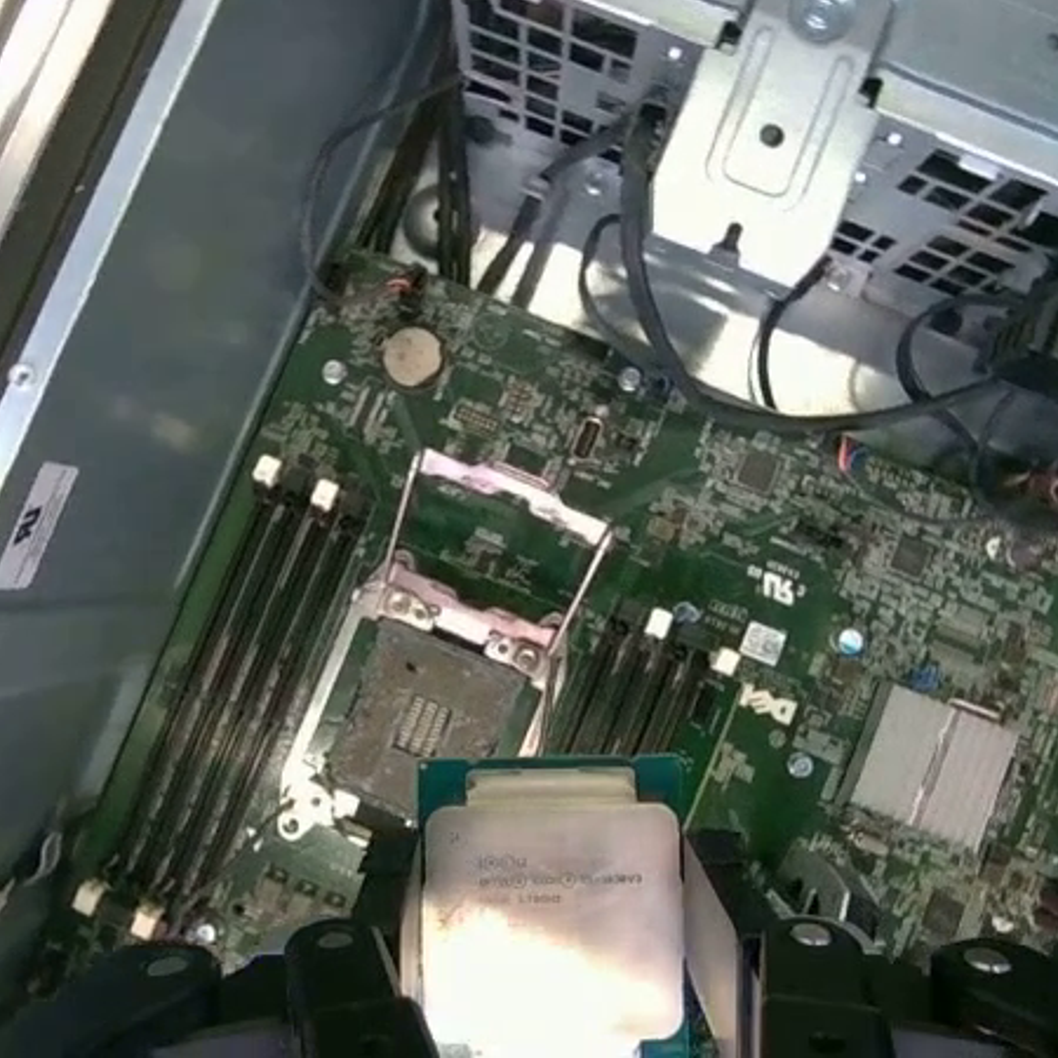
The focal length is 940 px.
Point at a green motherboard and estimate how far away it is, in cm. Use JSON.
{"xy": [875, 687], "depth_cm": 30.9}
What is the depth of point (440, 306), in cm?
32.2
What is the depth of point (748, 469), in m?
0.315
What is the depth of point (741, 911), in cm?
12.2
